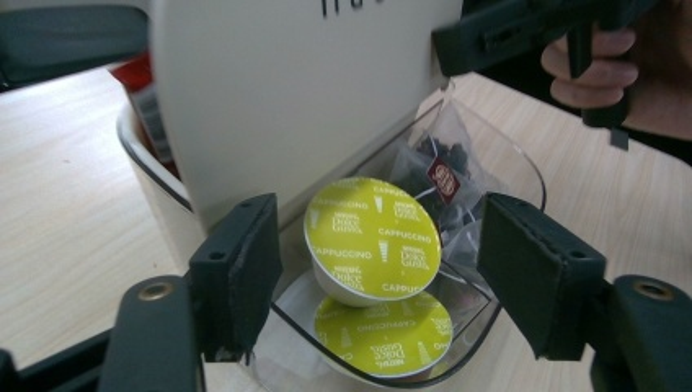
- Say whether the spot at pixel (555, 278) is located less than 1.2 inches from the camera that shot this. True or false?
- false
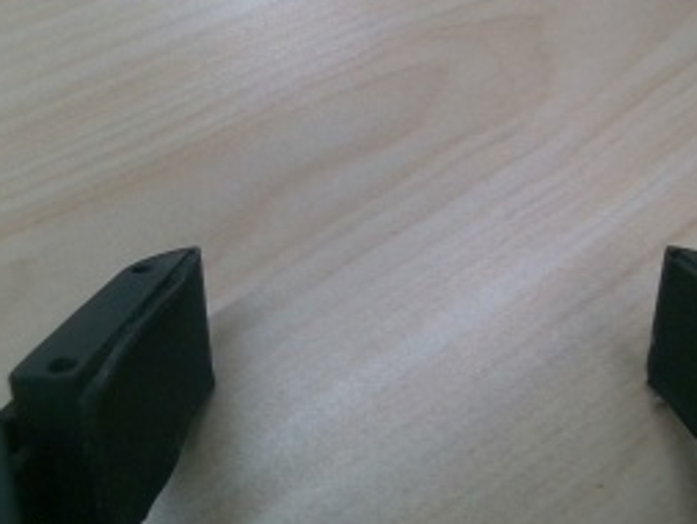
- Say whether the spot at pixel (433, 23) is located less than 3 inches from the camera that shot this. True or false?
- false
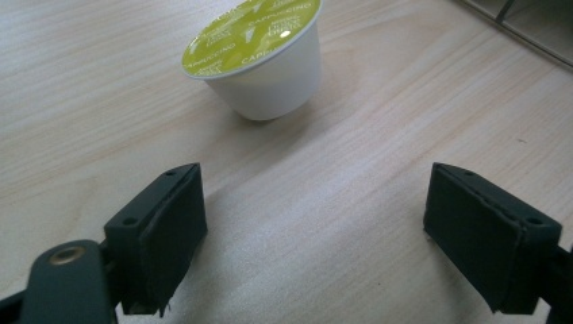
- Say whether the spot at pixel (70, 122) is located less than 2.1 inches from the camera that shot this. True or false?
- false
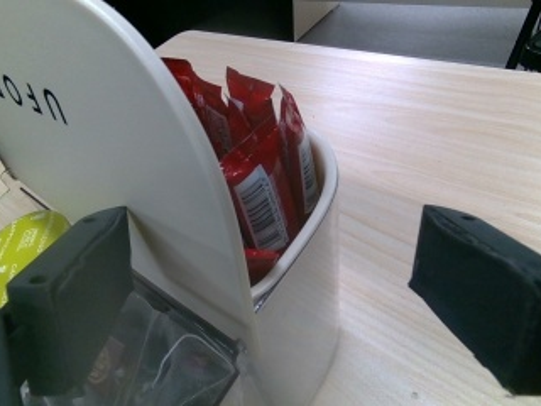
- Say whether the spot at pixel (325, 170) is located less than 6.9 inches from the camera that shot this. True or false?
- true
